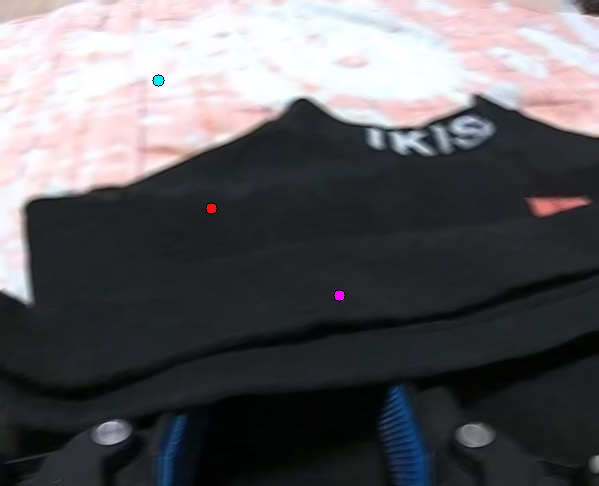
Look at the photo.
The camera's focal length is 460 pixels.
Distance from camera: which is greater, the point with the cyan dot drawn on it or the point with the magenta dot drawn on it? the point with the cyan dot drawn on it
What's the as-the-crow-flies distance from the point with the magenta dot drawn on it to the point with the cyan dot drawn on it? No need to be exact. 251 mm
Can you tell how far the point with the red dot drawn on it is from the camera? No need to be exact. 188 mm
